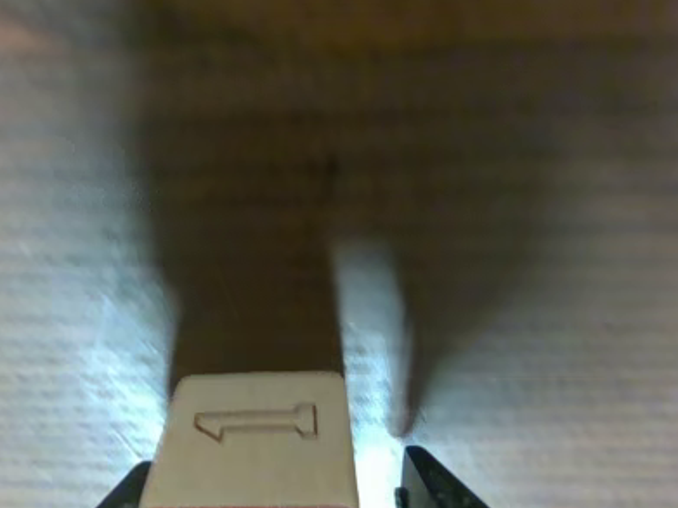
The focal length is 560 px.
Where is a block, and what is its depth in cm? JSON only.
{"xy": [248, 503], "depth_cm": 7.9}
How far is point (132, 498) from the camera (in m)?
0.079
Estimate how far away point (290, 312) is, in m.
0.093
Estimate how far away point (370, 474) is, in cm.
10.8
